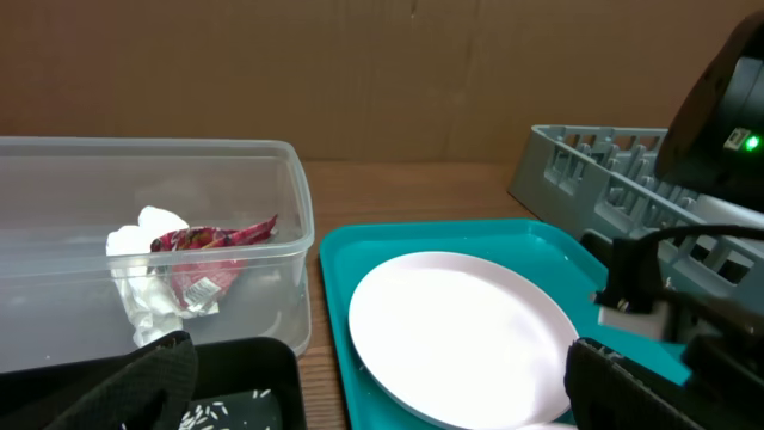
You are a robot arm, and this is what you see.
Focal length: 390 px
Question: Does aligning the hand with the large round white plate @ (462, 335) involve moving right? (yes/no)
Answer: yes

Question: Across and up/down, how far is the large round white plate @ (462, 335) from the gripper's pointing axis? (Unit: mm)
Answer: 66 millimetres to the right and 157 millimetres down

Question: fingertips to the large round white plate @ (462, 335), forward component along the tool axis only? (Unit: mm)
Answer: roughly 174 millimetres

